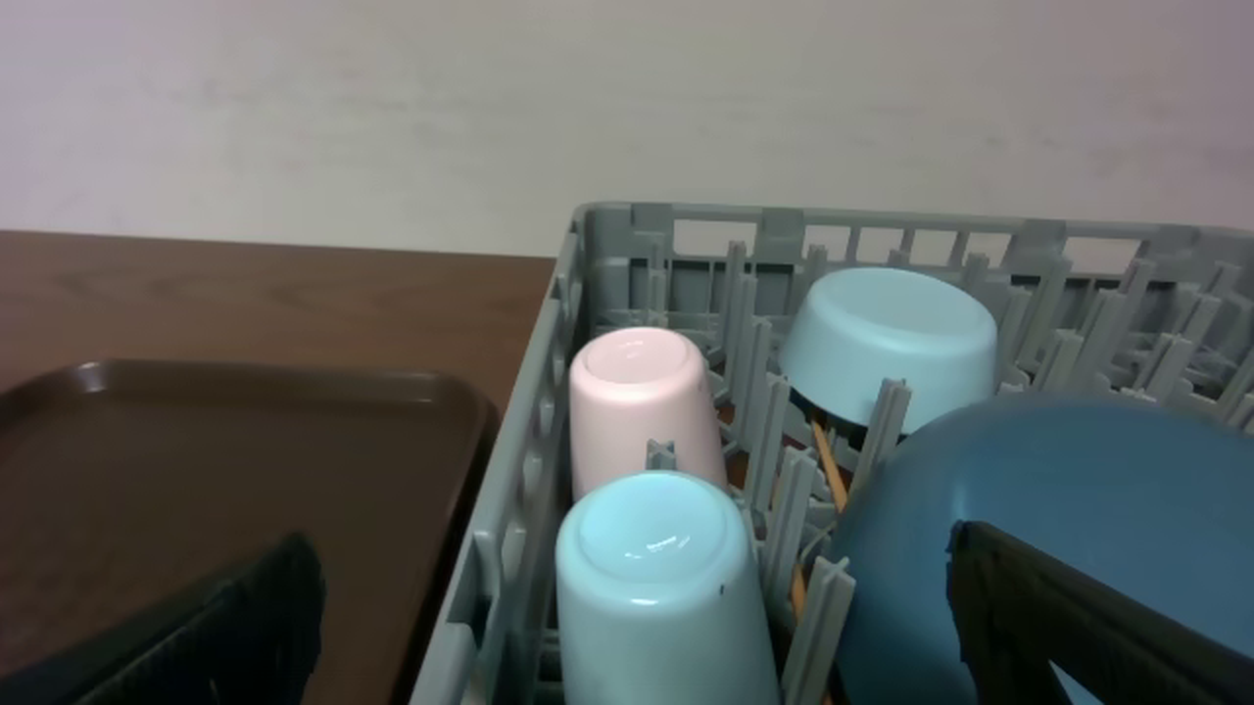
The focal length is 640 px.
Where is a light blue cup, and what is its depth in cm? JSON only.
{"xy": [657, 576], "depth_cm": 17.0}
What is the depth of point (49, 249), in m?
0.609
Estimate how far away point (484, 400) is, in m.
0.405
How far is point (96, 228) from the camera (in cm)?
65.2
